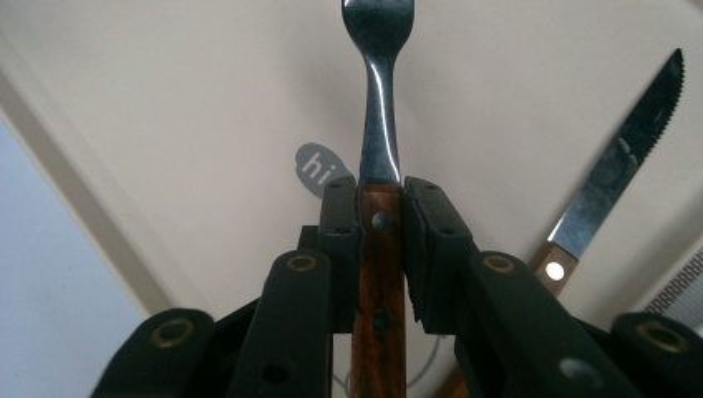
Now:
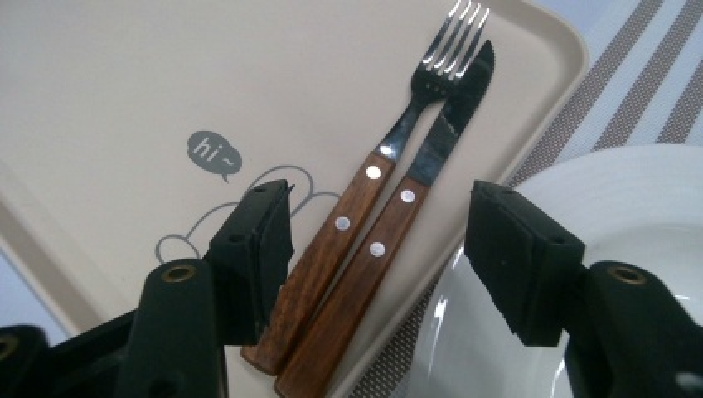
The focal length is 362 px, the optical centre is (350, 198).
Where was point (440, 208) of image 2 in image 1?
[585, 282]
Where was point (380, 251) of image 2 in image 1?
hidden
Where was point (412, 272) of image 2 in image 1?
hidden
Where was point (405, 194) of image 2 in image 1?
[552, 269]
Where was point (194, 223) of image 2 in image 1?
hidden
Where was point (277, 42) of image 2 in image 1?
hidden
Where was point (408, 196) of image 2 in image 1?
[556, 272]
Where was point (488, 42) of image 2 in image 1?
[677, 52]
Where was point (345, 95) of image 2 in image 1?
[483, 114]
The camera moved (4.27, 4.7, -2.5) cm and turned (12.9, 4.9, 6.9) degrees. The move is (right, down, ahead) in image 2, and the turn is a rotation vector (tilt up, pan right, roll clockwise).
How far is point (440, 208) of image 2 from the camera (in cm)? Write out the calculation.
Match in image 1: (585, 282)
Lens distortion: small
With the camera's turn undone = (585, 282) rotated by (-12.9, -4.9, -6.9) degrees = (571, 338)
Parallax in x = 571 - 440 = 131 px
Pixels from centre = 571 - 350 = 221 px
Depth = (focal length * move right - pixels from centre * move ahead) / parallax = (362 * 4.27 - 221 * (-2.5)) / 131 = (1545.74 - (-552.5)) / 131 = 2098.24 / 131 = 16.0 cm
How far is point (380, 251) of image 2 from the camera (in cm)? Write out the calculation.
Match in image 1: hidden, so can't triangulate
Estimated depth ≈ 14.0 cm
